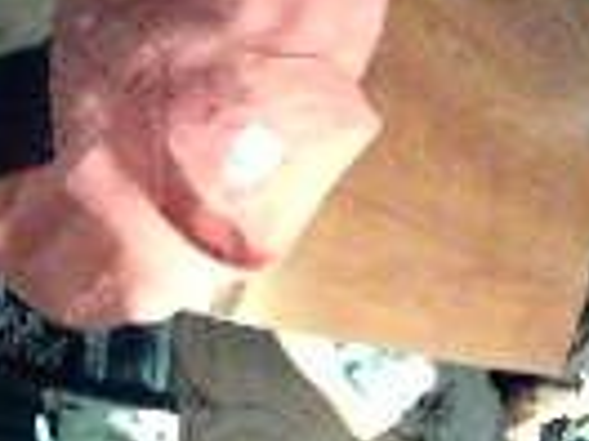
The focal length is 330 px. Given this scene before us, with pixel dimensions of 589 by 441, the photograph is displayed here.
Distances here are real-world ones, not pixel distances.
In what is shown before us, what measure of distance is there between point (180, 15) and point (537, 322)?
47.3 cm

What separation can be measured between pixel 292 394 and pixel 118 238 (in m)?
0.942

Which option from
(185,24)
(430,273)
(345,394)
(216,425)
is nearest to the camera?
(185,24)

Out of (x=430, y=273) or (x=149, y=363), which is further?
(x=149, y=363)

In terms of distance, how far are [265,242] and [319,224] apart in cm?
4.3

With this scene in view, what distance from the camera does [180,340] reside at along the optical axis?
3.113ft

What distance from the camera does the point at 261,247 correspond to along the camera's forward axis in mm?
253

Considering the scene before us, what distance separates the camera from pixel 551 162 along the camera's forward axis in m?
0.318

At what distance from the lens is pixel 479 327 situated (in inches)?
11.65

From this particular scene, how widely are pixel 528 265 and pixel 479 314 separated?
9.0 centimetres

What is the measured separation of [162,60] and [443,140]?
23.8 cm

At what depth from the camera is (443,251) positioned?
286 mm

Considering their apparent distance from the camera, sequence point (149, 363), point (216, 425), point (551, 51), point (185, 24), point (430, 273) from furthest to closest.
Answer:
1. point (216, 425)
2. point (149, 363)
3. point (551, 51)
4. point (430, 273)
5. point (185, 24)

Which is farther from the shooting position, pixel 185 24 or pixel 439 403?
pixel 439 403

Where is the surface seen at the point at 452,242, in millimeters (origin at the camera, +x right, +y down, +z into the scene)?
(145, 18, 288)

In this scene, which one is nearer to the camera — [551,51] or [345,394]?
[551,51]

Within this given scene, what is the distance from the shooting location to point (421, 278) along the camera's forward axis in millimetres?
281

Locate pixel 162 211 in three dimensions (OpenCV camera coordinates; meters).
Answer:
(-0.089, -0.007, 0.233)

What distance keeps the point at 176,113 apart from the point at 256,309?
0.151 metres

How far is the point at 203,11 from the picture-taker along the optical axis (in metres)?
0.242

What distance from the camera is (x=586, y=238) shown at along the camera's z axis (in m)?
0.336

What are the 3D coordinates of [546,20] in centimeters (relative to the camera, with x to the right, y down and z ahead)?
(28.8, -27.9, 31.8)

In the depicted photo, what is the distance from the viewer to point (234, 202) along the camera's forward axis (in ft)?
0.818
